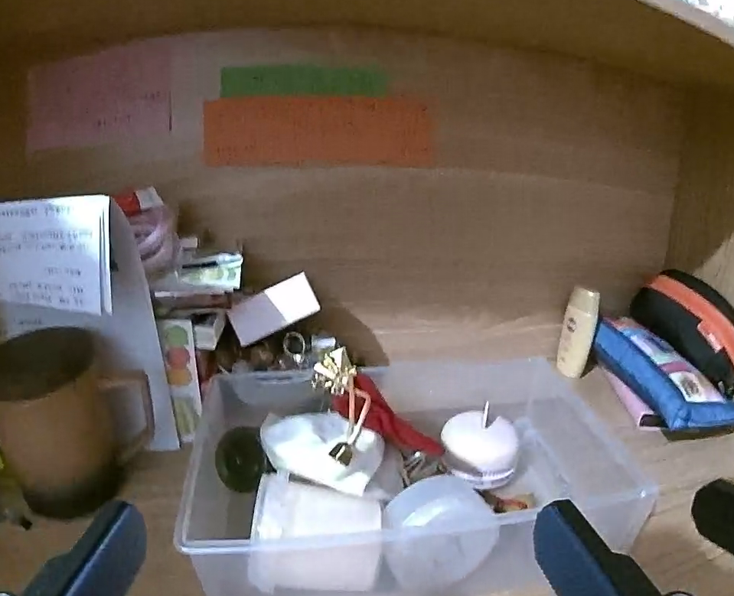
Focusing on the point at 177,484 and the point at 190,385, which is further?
the point at 190,385

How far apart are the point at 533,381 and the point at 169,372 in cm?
28.7

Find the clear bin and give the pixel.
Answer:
(609, 481)

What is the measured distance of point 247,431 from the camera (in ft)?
0.862

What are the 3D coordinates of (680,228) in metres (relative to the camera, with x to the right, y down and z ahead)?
(0.376, -0.099, 0.473)

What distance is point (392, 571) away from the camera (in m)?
0.203

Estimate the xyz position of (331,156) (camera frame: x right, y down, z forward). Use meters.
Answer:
(-0.031, -0.129, 0.412)

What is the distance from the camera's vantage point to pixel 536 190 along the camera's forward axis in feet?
1.493

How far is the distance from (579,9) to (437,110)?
0.599 ft

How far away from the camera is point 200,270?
344 mm

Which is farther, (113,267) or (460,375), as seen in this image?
(460,375)

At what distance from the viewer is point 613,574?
0.069 meters

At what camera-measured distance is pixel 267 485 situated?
221mm

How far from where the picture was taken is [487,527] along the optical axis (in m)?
0.196

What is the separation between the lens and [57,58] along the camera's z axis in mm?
325

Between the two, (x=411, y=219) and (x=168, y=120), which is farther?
(x=411, y=219)

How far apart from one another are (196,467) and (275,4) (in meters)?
0.319

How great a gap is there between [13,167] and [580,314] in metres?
0.589
